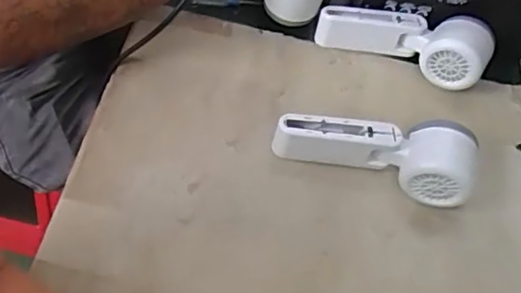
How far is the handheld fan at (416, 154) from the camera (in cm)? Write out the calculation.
Edge pixels: (271, 150), (478, 160)
Actual size: about 17.6 cm
Size in the image = sqrt((478 - 271)^2 + (160 - 150)^2) = 207 px
Focal length: about 590 px
Depth = focal length * actual size / size in the image = 590 * 17.6 / 207 = 50.2 cm
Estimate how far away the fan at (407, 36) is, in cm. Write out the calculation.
Edge pixels: (318, 18), (489, 60)
Actual size: about 17.8 cm
Size in the image = sqrt((489 - 318)^2 + (60 - 18)^2) = 176 px
Depth = focal length * actual size / size in the image = 590 * 17.8 / 176 = 59.7 cm
